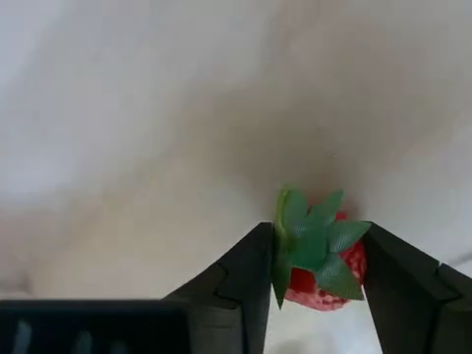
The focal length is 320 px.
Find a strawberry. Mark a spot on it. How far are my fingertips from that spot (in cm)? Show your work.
Where the fingertips would meet: pixel (307, 235), depth ≈ 11.0 cm
Strawberry: pixel (320, 262), depth ≈ 9.5 cm
Ahead = object depth − fingertip depth = 9.5 − 11.0 = -1.5 cm
Right of the fingertips ≈ 0.2 cm
Down from the fingertips ≈ 0.5 cm
Distance = √(ahead² + right² + down²) = √((-1.5)² + 0.2² + 0.5²) = 1.6 cm
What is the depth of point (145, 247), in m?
0.124
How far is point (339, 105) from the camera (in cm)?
10.2
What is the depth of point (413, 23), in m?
0.092
